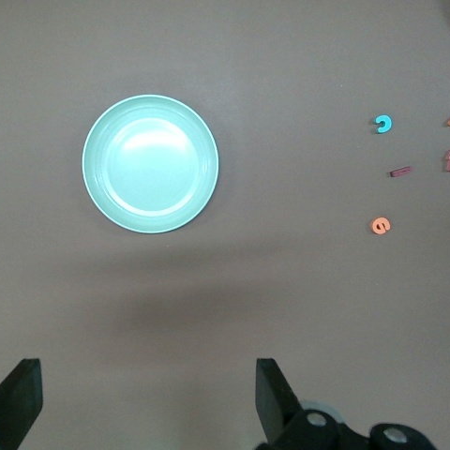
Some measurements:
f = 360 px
What's the straight-line gap from fingertip to the plate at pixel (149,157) (centimetres)? Roughly is fine. Digits only.
41
